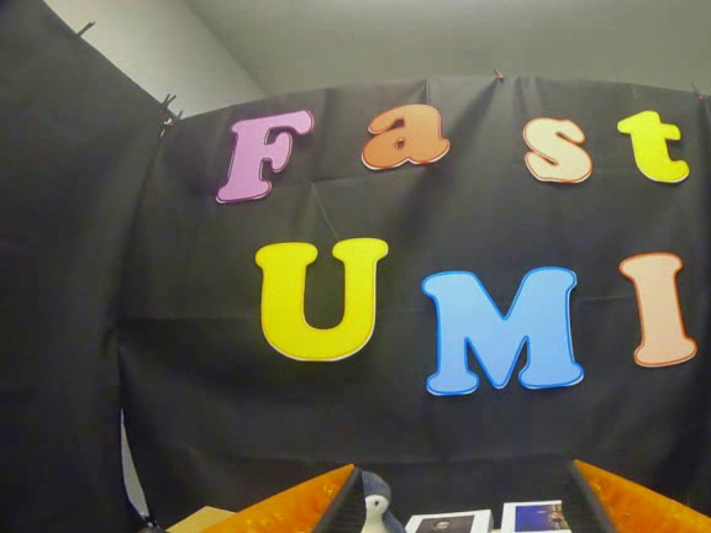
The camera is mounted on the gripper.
How far does the camera sit from the spot at x=653, y=100 (centimetres)? Leave out the unit.

88.9

How far does the camera sit from the spot at x=632, y=400 (centimetres)? Leave out the unit.

69.0

How far does the camera sit from the spot at x=354, y=399 (centimetres)? Leave out the unit.

87.3

